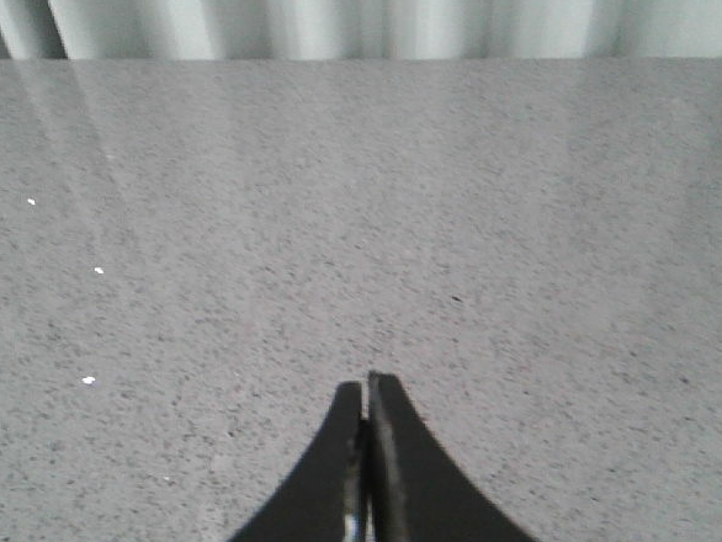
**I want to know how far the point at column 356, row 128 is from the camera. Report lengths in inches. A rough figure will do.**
Somewhere near 21 in.

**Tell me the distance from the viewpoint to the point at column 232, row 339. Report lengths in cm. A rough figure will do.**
35 cm.

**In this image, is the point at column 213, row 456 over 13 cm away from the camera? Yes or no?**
yes

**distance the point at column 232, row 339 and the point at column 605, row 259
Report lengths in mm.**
Estimated: 239 mm.

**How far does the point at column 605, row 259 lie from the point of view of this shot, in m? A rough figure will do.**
About 0.39 m.

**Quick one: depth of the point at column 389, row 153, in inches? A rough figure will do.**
Approximately 20 in.

